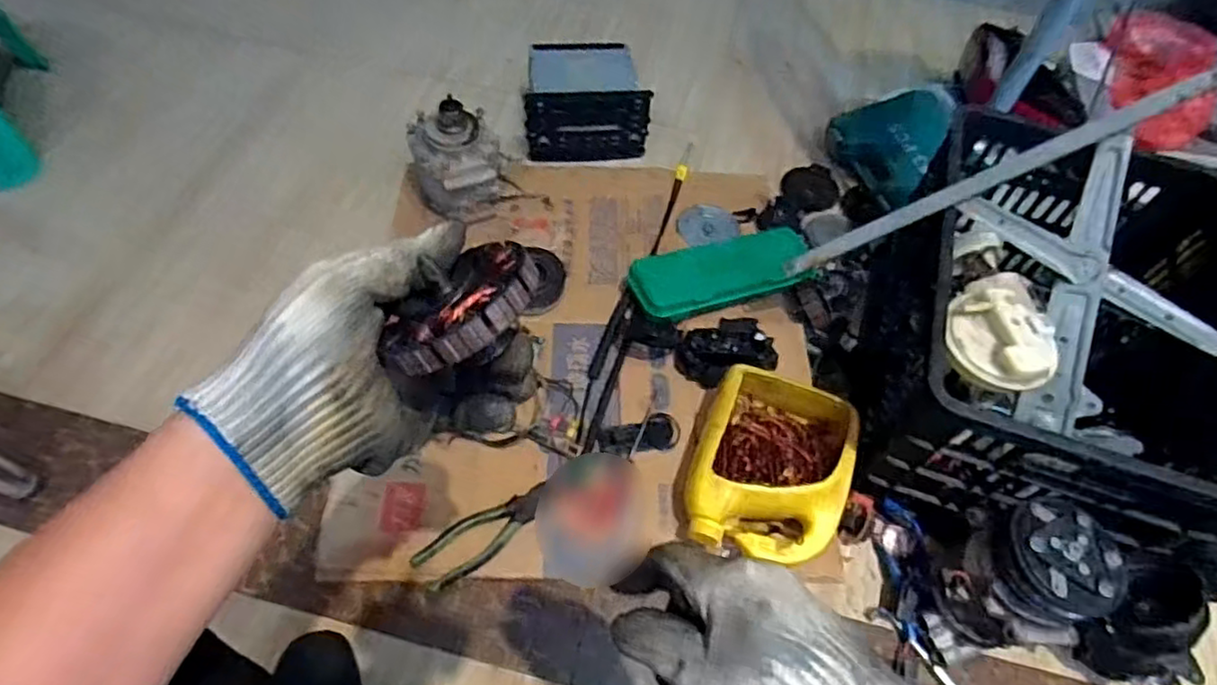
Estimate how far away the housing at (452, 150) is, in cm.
105.7
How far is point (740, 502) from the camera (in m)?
0.782
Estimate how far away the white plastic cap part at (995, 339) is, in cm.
71.8
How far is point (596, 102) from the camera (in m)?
1.145
